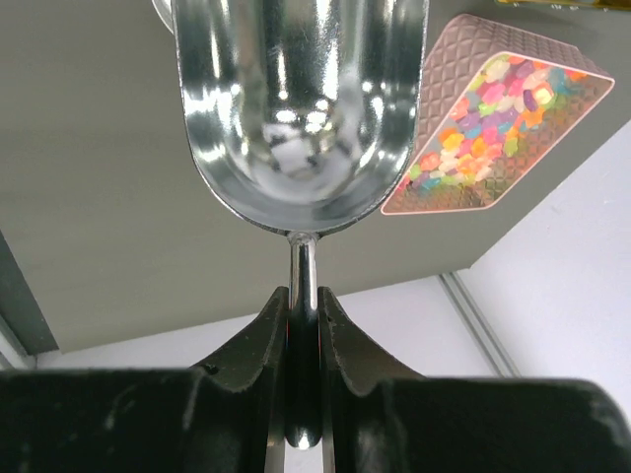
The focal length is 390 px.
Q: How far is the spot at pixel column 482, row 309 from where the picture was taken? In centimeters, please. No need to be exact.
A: 78 cm
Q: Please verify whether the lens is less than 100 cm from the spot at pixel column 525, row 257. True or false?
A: true
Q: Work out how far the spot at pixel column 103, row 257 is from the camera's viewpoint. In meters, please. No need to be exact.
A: 0.36 m
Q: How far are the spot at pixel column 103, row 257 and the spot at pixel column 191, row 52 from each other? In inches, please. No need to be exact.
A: 12 in
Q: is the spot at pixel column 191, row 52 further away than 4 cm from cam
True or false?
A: true
